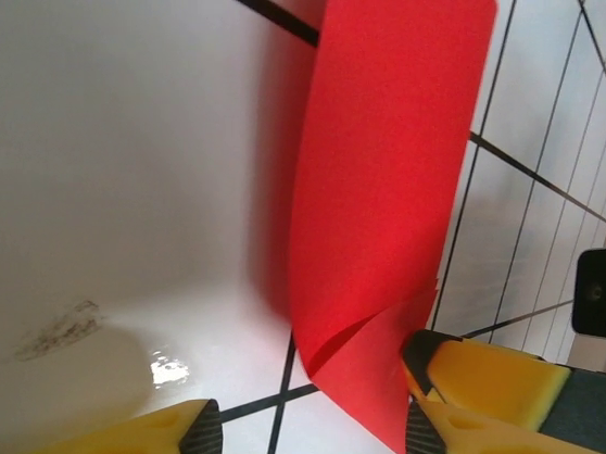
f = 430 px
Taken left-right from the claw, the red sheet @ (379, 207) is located 2cm to the right.
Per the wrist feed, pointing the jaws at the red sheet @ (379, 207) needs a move up.
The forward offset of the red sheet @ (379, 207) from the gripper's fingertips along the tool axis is 6cm.
